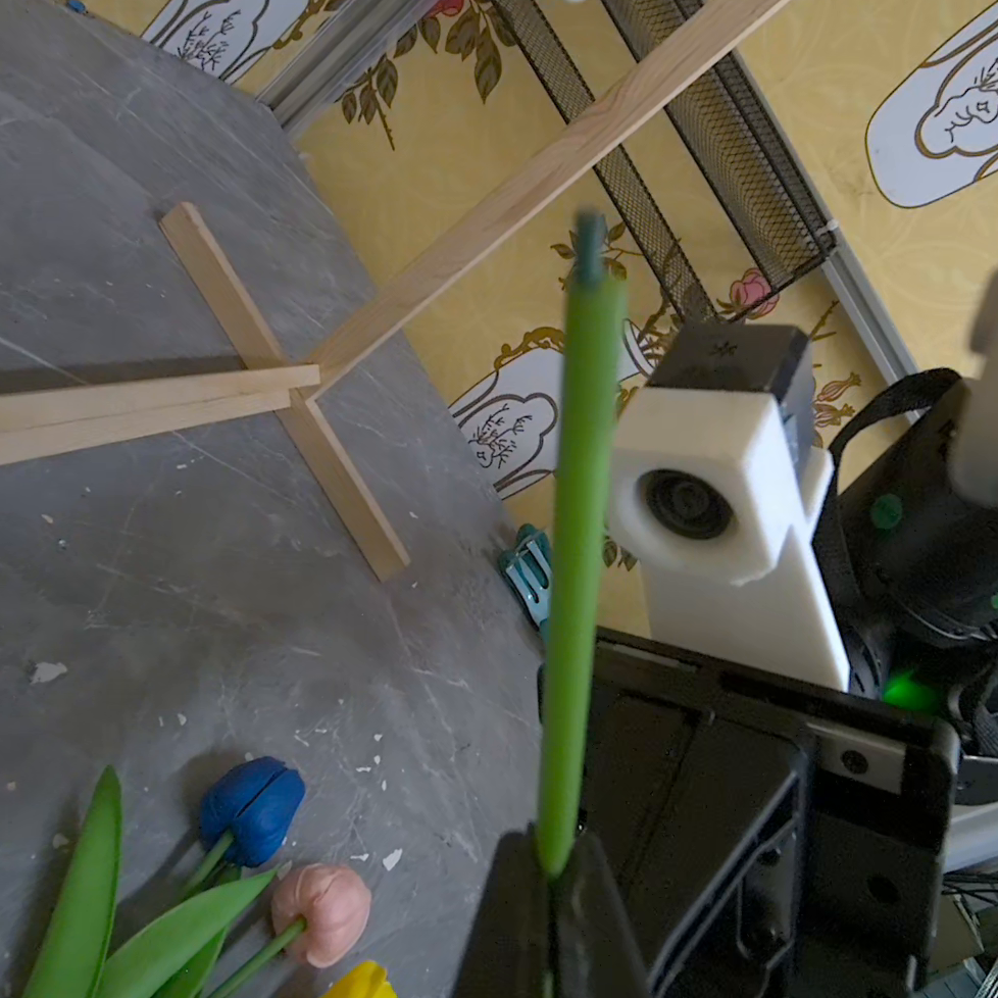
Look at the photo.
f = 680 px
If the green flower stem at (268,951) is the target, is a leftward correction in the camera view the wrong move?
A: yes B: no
B
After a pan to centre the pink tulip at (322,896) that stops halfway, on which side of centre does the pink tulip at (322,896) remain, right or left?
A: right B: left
B
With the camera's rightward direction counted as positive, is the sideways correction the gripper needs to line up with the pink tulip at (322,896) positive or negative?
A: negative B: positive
A
